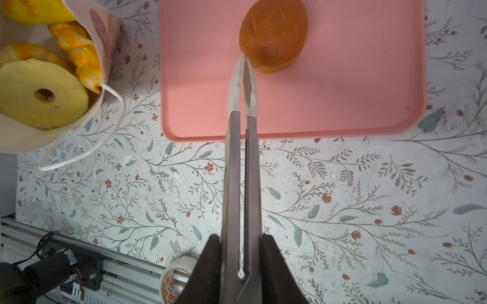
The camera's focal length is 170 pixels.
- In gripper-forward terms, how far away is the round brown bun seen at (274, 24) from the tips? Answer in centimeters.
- Roughly 19.2 centimeters
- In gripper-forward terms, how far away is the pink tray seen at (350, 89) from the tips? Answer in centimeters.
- Roughly 17.6 centimeters
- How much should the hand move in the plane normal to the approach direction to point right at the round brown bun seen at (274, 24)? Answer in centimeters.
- Right: 4.4 centimeters and up: 12.1 centimeters
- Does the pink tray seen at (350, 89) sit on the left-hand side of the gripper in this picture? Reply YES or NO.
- NO
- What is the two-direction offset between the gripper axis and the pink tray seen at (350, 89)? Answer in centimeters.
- Right: 15.0 centimeters and up: 5.1 centimeters
